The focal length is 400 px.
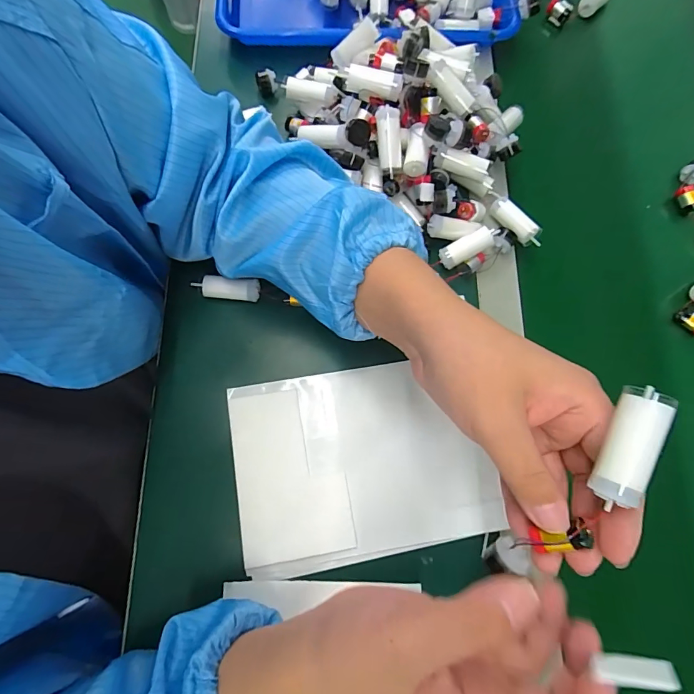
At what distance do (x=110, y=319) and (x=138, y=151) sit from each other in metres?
0.102

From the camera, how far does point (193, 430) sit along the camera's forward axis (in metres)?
0.358

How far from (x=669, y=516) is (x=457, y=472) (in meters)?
0.412

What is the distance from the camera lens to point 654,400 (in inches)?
6.88

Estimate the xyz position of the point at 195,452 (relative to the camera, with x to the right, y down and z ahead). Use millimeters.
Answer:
(-135, 94, 357)

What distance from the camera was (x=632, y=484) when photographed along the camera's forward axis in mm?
174

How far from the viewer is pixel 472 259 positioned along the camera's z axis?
380mm

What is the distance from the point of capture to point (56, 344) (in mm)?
225

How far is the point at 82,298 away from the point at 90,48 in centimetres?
12.6

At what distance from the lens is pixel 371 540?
1.059ft

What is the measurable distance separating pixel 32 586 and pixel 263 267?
0.236 m

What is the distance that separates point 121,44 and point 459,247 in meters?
0.283

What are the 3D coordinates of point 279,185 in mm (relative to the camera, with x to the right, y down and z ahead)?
(-48, -114, 283)

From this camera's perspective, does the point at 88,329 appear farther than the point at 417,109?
No

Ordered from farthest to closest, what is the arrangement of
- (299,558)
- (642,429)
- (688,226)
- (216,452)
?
(688,226), (216,452), (299,558), (642,429)

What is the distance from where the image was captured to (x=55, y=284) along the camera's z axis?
207 millimetres

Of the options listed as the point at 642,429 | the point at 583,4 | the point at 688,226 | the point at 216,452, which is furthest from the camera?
the point at 583,4

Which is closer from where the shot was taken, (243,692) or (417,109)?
(243,692)

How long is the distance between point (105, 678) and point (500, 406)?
298mm

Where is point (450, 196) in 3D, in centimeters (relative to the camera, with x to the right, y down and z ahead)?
(9.6, -14.0, 37.3)

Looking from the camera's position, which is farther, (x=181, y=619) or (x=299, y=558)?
(x=299, y=558)

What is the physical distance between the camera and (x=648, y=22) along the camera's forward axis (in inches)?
25.64

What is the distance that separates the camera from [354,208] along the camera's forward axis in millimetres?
247
